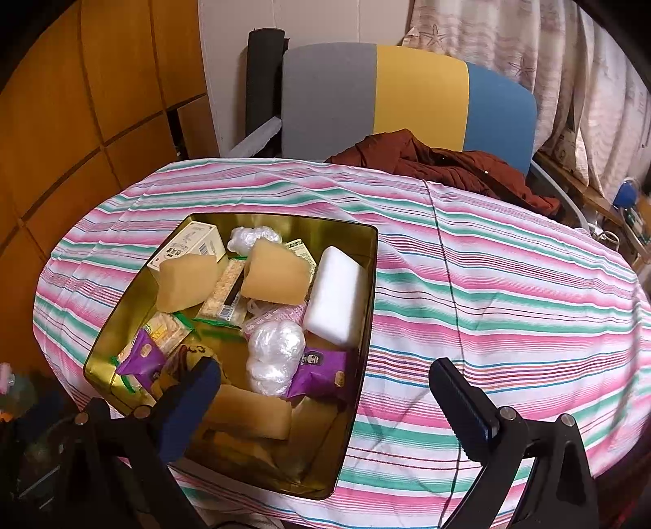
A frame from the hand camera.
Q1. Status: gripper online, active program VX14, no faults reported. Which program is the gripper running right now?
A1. The active program is VX14.

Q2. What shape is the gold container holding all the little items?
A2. It is a rectangular tray with rounded corners.

Q3. is the white foam block @ (336, 295) closer than 10 centimetres to the camera
A3. No.

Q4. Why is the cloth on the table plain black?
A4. It isn't; it has pink, green and white stripes.

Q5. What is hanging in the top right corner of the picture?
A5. a pale patterned curtain

